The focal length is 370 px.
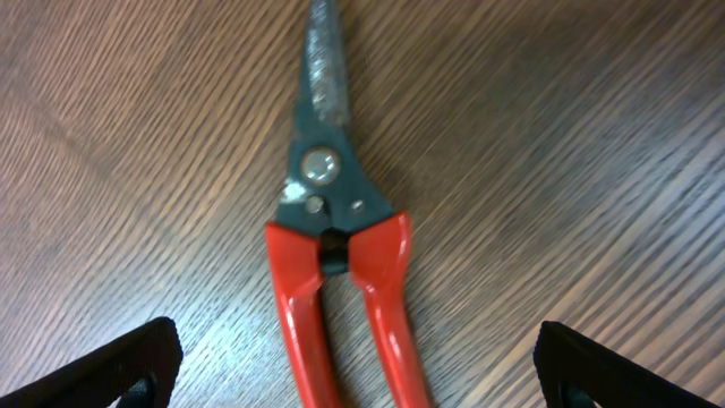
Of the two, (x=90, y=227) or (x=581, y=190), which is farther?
(x=90, y=227)

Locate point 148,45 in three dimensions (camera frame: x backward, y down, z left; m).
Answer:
(-0.143, -0.062, 0.082)

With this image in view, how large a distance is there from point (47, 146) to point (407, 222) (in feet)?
0.504

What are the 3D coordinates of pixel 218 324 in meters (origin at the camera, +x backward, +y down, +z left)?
(-0.151, 0.050, 0.058)

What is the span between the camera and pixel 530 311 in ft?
0.435

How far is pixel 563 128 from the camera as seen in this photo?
0.409 feet

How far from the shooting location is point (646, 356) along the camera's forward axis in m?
0.129

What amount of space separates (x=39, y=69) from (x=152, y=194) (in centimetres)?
7.0

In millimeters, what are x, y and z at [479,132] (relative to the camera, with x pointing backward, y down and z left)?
(-129, -25, -42)

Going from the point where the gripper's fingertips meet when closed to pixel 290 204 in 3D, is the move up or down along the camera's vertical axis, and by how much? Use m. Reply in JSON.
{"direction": "up", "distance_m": 0.034}

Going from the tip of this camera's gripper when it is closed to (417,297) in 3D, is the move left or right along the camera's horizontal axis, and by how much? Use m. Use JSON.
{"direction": "right", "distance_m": 0.022}

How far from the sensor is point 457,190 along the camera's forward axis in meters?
0.132

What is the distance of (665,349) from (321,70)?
0.505ft

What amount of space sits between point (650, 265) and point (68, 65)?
234 millimetres

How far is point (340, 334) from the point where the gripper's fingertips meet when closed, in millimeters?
52

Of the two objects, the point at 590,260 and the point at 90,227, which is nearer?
the point at 590,260

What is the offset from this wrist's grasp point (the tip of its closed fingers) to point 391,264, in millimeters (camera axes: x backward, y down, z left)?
(-28, -14, -11)

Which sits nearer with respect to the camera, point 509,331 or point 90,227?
point 509,331

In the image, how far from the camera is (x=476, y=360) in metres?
0.137

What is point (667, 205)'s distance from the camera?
123 mm

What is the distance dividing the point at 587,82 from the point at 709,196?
55 mm

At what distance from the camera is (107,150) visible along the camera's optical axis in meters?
0.150

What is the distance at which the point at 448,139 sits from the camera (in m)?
0.130

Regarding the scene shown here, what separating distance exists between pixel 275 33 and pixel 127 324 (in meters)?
0.136

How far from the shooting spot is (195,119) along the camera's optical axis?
143mm
